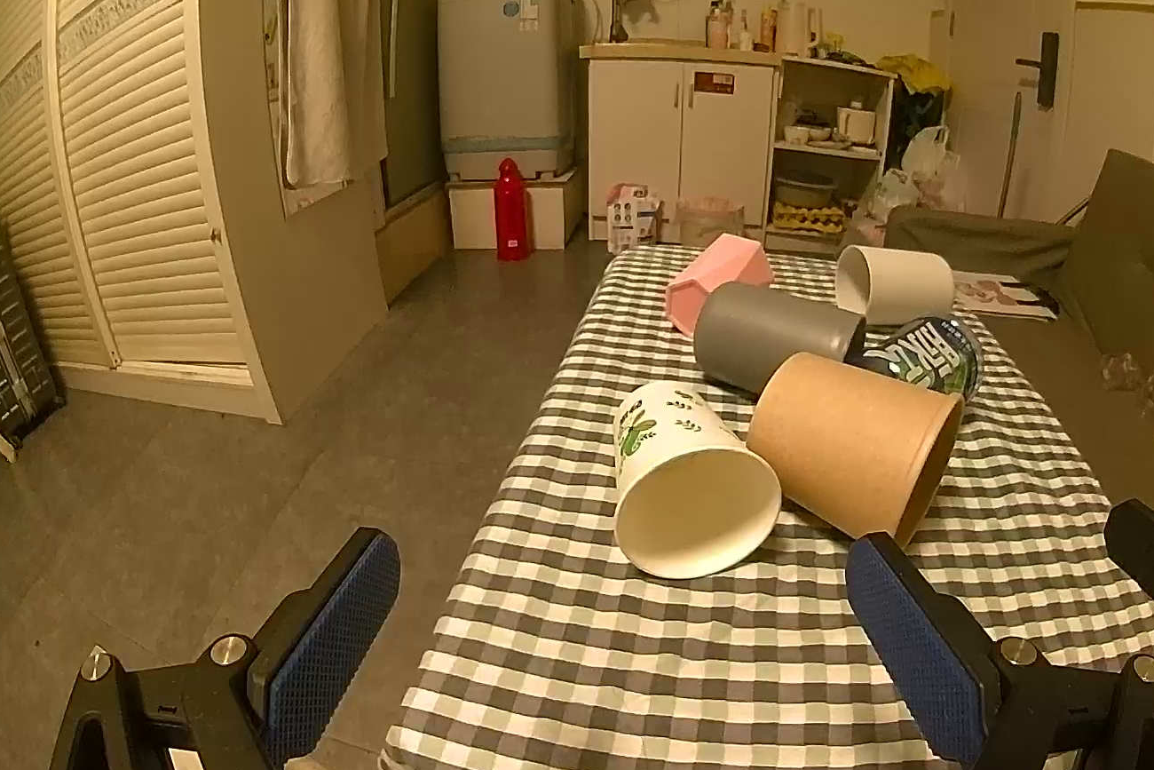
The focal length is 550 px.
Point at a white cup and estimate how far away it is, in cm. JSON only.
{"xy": [697, 503], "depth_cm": 22.0}
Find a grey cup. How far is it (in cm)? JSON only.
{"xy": [752, 330], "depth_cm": 32.6}
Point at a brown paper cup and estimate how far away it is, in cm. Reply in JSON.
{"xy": [855, 443], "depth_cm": 21.3}
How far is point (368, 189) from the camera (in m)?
1.402
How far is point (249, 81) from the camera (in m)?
0.818
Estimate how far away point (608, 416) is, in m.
0.333
